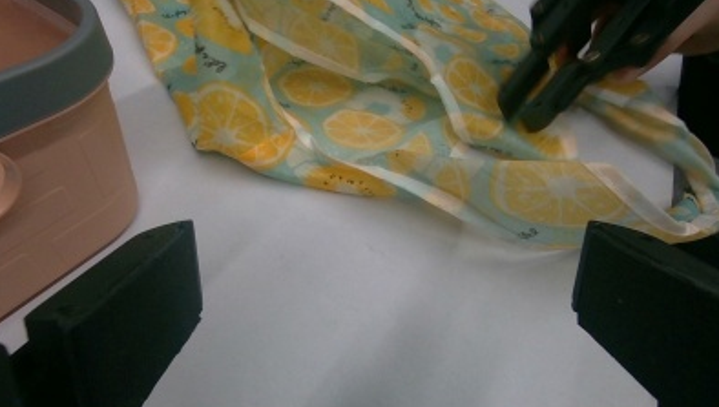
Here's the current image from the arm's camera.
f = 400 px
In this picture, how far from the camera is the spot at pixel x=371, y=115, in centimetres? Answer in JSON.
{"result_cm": 26.1}

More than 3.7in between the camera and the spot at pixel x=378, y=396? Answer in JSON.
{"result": true}

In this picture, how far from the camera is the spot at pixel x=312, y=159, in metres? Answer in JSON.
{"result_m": 0.222}

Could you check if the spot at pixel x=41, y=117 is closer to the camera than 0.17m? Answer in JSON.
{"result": true}

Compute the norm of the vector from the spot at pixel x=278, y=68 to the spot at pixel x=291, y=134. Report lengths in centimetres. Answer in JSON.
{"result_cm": 6.0}

